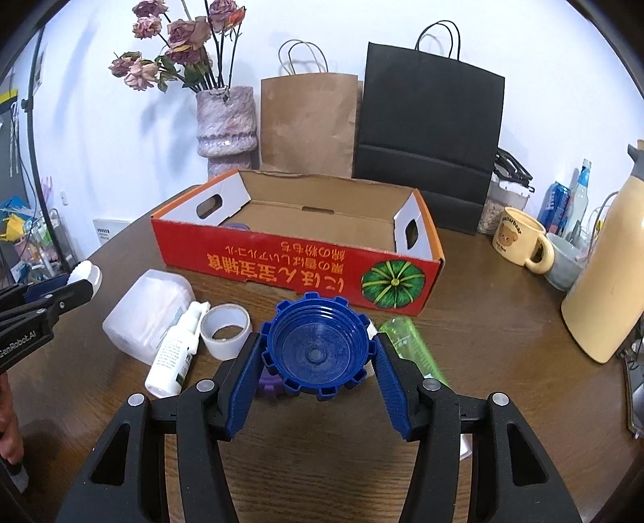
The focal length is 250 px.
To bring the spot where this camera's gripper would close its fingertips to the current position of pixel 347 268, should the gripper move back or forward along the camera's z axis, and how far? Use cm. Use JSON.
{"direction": "forward", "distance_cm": 9.1}

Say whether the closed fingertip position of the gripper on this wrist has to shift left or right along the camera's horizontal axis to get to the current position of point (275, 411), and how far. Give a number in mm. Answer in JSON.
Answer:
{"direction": "left", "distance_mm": 32}

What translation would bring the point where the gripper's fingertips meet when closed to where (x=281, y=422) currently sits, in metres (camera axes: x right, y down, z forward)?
(-0.027, 0.069, 0.020)

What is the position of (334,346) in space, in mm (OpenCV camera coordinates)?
(8, 35, 115)

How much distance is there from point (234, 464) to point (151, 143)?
2.644ft

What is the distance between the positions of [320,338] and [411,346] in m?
0.09

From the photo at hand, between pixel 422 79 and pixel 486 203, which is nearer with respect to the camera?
pixel 422 79

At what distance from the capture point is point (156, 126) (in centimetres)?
51.0

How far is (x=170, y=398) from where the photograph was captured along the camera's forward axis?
6.7 centimetres

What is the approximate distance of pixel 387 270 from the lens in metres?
0.21

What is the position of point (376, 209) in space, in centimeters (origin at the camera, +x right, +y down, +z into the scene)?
(9.8, -10.7, 40.3)

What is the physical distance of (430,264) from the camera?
0.646 feet

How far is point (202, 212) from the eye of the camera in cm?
33.1

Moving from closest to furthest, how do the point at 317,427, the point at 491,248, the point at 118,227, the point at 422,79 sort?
the point at 317,427 → the point at 422,79 → the point at 491,248 → the point at 118,227

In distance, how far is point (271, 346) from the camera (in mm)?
105

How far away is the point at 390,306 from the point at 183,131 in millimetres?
665

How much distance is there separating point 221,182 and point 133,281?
21.5 cm

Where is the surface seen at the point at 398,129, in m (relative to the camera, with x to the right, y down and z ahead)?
(0.133, -0.239, 0.346)

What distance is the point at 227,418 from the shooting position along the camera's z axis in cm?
6.2

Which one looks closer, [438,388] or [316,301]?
[438,388]

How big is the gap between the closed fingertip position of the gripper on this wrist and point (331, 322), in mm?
15

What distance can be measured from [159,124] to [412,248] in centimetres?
73.2

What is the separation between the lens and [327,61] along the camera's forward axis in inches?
14.59

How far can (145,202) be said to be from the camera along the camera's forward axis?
67.7cm

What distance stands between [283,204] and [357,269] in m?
0.27

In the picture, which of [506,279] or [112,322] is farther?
[506,279]

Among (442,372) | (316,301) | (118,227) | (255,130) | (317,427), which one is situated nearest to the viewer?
(316,301)
